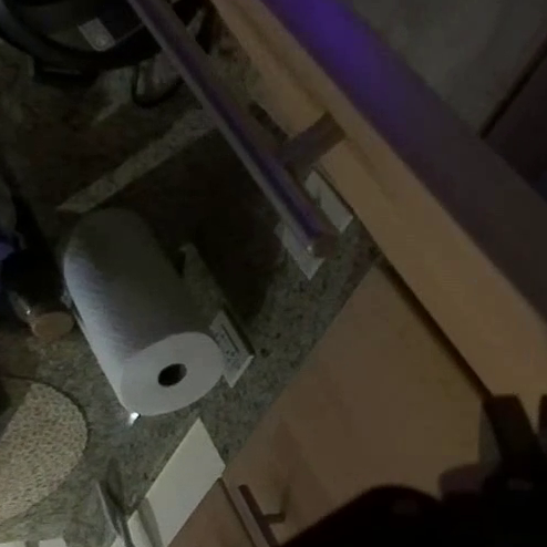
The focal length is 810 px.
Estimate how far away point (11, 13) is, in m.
0.68
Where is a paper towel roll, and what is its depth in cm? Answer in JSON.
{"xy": [145, 329], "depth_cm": 105.9}
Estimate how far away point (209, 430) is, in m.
1.25
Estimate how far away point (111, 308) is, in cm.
109.2
